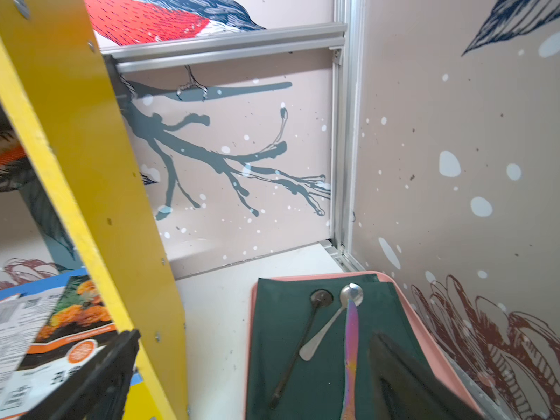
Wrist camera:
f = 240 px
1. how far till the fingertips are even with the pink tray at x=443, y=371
12.5 centimeters.
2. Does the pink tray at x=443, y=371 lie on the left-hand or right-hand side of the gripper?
Right.
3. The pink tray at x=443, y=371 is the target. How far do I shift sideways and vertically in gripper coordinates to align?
Right: 25.1 centimeters, down: 22.8 centimeters.
